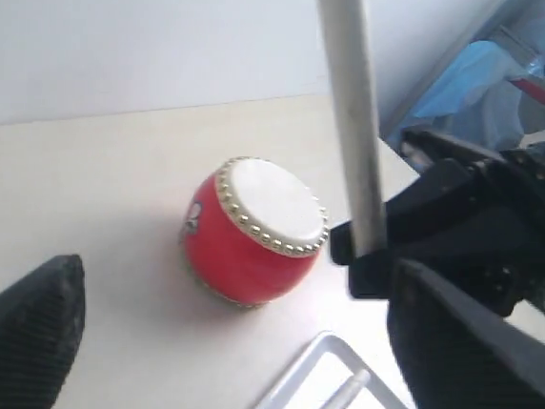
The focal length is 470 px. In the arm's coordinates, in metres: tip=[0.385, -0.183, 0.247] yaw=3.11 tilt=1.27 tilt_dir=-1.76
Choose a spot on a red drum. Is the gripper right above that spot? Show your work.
Red drum: at (255, 232)
Going straight down, the gripper lands: below the image
Error right in the image ≈ 0.107 m
Error up in the image ≈ 0.204 m
Image right, in the arm's axes = (cos(yaw), sin(yaw)) = (cos(3.11), sin(3.11)) = (-1.000, 0.032)
Image up, in the arm's axes = (-sin(yaw), cos(yaw)) = (-0.032, -1.000)
Move = error right × image right + error up × image up = 0.107 × (-1.000, 0.032) + 0.204 × (-0.032, -1.000) = (-0.114, -0.201) m
Target = tip + move = (0.385, -0.183) + (-0.114, -0.201) = (0.271, -0.384) m
Distance to move = √((-0.114)² + (-0.201)²) = 0.231 m
Lined up (within 0.02 m)? 0.231 ≥ 0.02, so no
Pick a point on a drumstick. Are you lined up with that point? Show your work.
Drumstick: at (338, 10)
Going straight down, the gripper lands: below the image
Error right in the image ≈ 0.010 m
Error up in the image ≈ 0.084 m
Image right, in the arm's axes = (cos(yaw), sin(yaw)) = (cos(3.11), sin(3.11)) = (-1.000, 0.032)
Image up, in the arm's axes = (-sin(yaw), cos(yaw)) = (-0.032, -1.000)
Move = error right × image right + error up × image up = 0.010 × (-1.000, 0.032) + 0.084 × (-0.032, -1.000) = (-0.013, -0.084) m
Target = tip + move = (0.385, -0.183) + (-0.013, -0.084) = (0.372, -0.267) m
Distance to move = √((-0.013)² + (-0.084)²) = 0.085 m
Lined up (within 0.02 m)? 0.085 ≥ 0.02, so no
